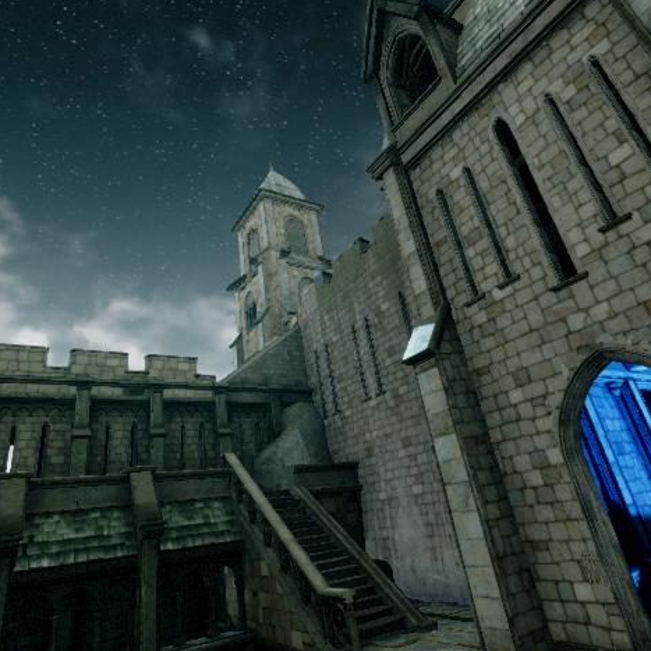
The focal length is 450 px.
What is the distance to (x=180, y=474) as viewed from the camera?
14.8 meters

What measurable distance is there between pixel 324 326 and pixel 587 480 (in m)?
14.8

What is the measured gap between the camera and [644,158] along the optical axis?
867 cm

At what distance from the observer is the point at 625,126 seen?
8.99 m

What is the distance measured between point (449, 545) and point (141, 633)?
9.23m

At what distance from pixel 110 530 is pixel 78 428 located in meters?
5.18

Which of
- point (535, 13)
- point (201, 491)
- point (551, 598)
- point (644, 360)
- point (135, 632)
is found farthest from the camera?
point (201, 491)

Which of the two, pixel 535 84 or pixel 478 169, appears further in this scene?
pixel 478 169

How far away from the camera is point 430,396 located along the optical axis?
10.9m

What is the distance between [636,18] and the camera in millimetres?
8562

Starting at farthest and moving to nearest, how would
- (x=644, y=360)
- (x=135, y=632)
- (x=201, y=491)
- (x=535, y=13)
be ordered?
(x=201, y=491)
(x=135, y=632)
(x=535, y=13)
(x=644, y=360)

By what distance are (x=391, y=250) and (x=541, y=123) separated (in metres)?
9.20

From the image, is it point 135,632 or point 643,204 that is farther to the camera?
point 135,632

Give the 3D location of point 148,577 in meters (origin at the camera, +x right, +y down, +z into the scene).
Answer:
(-4.80, 6.76, 11.87)

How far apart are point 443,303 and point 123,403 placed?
43.7ft

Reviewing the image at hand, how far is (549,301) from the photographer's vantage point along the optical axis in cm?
988

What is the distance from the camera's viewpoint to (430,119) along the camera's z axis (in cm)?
1289

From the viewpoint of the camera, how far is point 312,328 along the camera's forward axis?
931 inches

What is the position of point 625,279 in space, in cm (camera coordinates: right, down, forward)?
(549, -87, 877)

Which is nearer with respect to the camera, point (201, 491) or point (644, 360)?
point (644, 360)

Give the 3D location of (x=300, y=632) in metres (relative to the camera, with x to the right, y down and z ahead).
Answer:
(-0.68, 7.45, 11.16)

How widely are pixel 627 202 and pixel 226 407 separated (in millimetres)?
16228

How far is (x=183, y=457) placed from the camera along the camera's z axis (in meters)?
18.5
